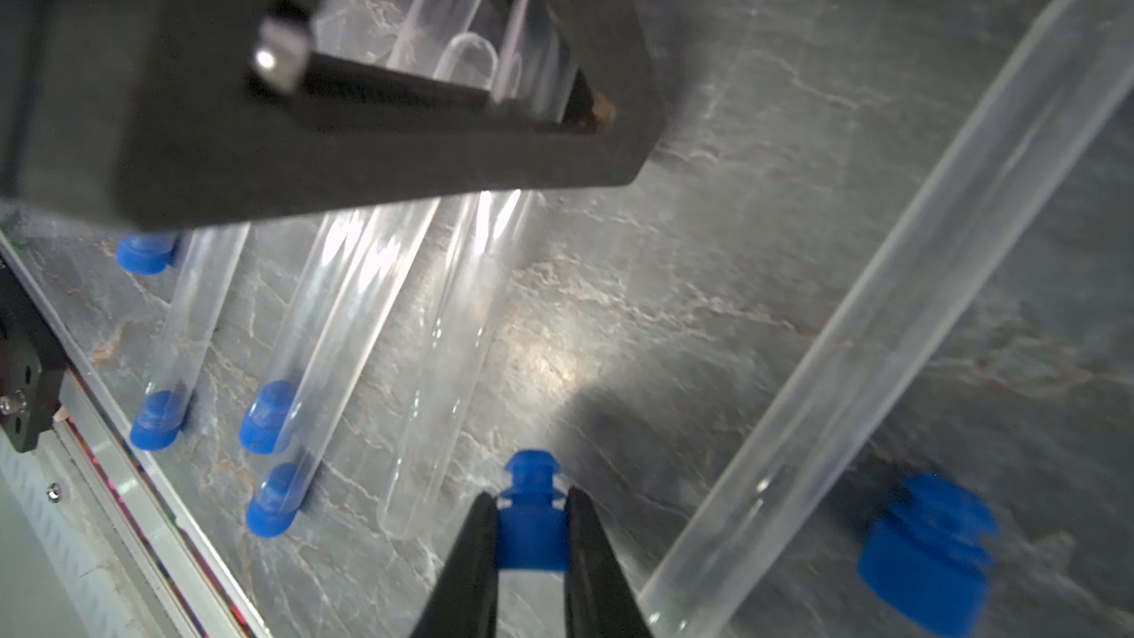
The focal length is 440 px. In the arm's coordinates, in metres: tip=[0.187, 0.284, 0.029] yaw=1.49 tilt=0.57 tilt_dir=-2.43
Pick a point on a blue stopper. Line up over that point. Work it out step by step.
Blue stopper: at (529, 534)
Spot straight below the gripper: (558, 479)
Offset right in the image ~ 0.006 m, after correcting for the viewing angle (in raw pixels, the point is left of the landing spot)
Offset up in the image ~ 0.005 m, after correcting for the viewing angle (in raw pixels, the point is below the landing spot)
Image right, in the arm's axes = (cos(yaw), sin(yaw)) = (cos(1.49), sin(1.49)) = (0.081, 0.997)
Image up, in the arm's axes = (-sin(yaw), cos(yaw)) = (-0.997, 0.081)
Move = offset right * image right + offset up * image up = 0.006 * (0.081, 0.997) + 0.005 * (-0.997, 0.081) = (-0.004, 0.006) m
Goal = tip + move = (0.187, 0.284) + (-0.004, 0.006) = (0.183, 0.290) m
Distance to move = sqrt((-0.004)**2 + 0.006**2) = 0.007 m
Lined up before the move (within 0.02 m)? 0.007 < 0.02, so yes
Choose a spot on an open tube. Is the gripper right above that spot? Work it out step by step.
Open tube: at (899, 299)
Spot straight below the gripper: (558, 479)
Offset right in the image ~ 0.066 m
Offset up in the image ~ 0.048 m
Image right, in the arm's axes = (cos(yaw), sin(yaw)) = (cos(1.49), sin(1.49)) = (0.081, 0.997)
Image up, in the arm's axes = (-sin(yaw), cos(yaw)) = (-0.997, 0.081)
Move = offset right * image right + offset up * image up = 0.066 * (0.081, 0.997) + 0.048 * (-0.997, 0.081) = (-0.043, 0.070) m
Goal = tip + move = (0.187, 0.284) + (-0.043, 0.070) = (0.144, 0.354) m
Distance to move = sqrt((-0.043)**2 + 0.070**2) = 0.082 m
Lined up (within 0.02 m)? 0.082 >= 0.02, so no
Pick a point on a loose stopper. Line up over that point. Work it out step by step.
Loose stopper: at (927, 554)
Spot straight below the gripper: (558, 479)
Offset right in the image ~ 0.070 m
Offset up in the image ~ 0.009 m, after correcting for the viewing angle (in raw pixels, the point is below the landing spot)
Image right, in the arm's axes = (cos(yaw), sin(yaw)) = (cos(1.49), sin(1.49)) = (0.081, 0.997)
Image up, in the arm's axes = (-sin(yaw), cos(yaw)) = (-0.997, 0.081)
Move = offset right * image right + offset up * image up = 0.070 * (0.081, 0.997) + 0.009 * (-0.997, 0.081) = (-0.003, 0.071) m
Goal = tip + move = (0.187, 0.284) + (-0.003, 0.071) = (0.184, 0.355) m
Distance to move = sqrt((-0.003)**2 + 0.071**2) = 0.071 m
Lined up before the move (within 0.02 m)? 0.071 >= 0.02, so no
